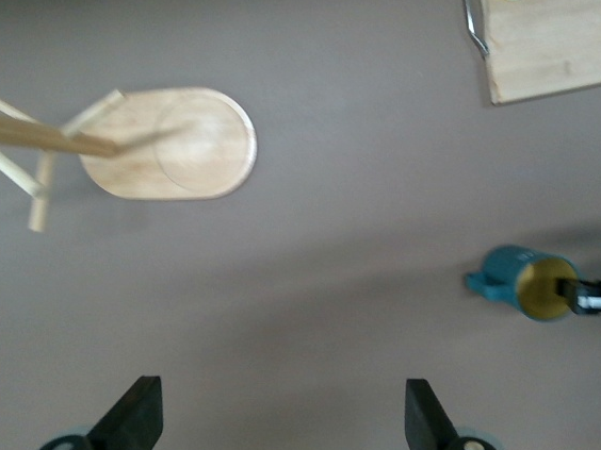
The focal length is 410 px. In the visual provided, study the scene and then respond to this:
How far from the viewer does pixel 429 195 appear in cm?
54.6

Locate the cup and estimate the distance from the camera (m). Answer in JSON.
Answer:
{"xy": [516, 277], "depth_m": 0.469}

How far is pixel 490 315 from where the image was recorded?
0.57m

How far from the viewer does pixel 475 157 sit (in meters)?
0.54

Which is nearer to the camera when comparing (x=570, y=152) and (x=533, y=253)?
(x=533, y=253)

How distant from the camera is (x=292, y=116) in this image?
1.743 ft

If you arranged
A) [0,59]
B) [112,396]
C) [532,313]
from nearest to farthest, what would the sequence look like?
[532,313] → [0,59] → [112,396]

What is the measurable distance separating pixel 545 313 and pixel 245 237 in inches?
14.96

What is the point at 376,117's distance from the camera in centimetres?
53.3

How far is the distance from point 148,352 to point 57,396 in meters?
0.14

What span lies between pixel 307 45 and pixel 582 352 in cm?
57.5

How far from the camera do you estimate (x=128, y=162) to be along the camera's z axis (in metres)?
0.53

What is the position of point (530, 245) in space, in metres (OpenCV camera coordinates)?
(0.317, 0.028, 0.557)

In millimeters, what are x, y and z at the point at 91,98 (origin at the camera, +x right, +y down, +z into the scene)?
(-263, -159, 524)

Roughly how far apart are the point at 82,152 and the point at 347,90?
1.051 ft

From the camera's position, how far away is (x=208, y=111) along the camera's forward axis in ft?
1.71

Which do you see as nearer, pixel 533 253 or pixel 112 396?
pixel 533 253

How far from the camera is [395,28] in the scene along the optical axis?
0.52m
